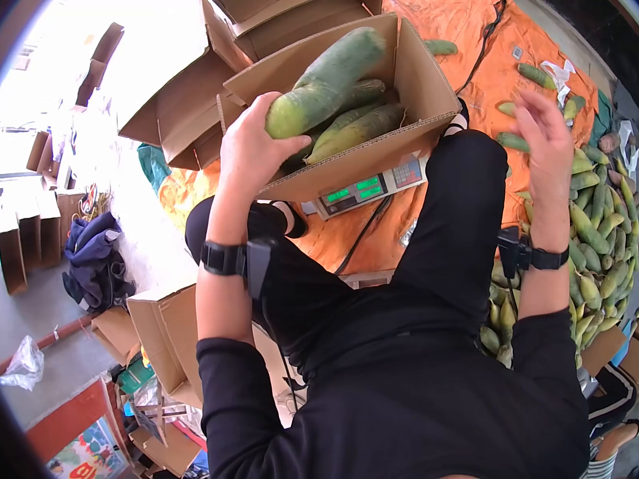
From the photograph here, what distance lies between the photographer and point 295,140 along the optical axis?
0.28 metres

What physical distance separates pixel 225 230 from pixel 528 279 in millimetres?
386

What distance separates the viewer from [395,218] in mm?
695

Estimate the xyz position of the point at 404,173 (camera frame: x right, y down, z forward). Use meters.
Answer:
(0.224, -0.178, 0.609)

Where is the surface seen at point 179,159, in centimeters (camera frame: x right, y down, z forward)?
(-43.0, -23.8, 63.3)

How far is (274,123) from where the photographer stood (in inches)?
10.00

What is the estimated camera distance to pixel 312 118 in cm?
26.6

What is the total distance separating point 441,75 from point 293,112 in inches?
8.53

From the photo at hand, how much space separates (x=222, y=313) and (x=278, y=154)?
0.20 meters

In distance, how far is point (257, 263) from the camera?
0.26 metres

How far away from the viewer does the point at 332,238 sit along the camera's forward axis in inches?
28.37

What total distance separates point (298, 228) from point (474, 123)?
2.144 feet

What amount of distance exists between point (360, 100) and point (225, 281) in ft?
1.46

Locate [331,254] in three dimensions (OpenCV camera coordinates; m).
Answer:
(0.034, 0.046, 0.732)

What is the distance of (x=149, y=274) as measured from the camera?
1.03 m

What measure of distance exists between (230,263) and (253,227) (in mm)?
151

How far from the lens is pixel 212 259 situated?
25.5 cm

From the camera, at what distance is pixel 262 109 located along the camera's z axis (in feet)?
0.80
